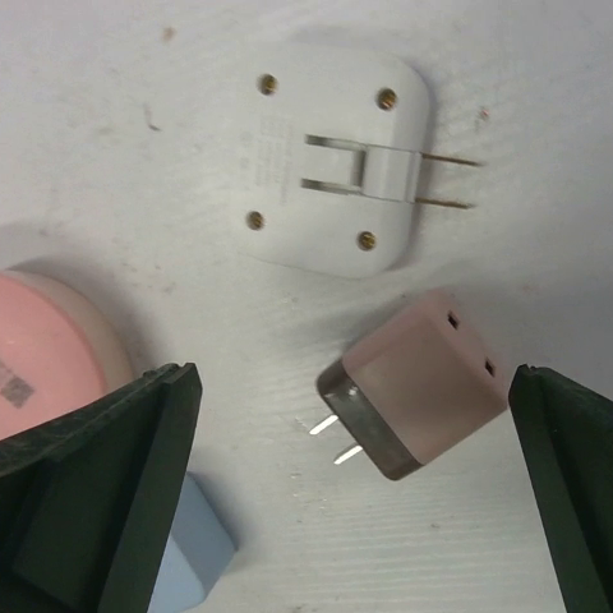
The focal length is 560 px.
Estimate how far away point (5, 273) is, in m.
0.195
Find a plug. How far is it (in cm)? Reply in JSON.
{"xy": [411, 390], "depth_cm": 15.8}
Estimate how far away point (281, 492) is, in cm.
21.2
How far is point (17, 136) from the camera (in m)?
0.206
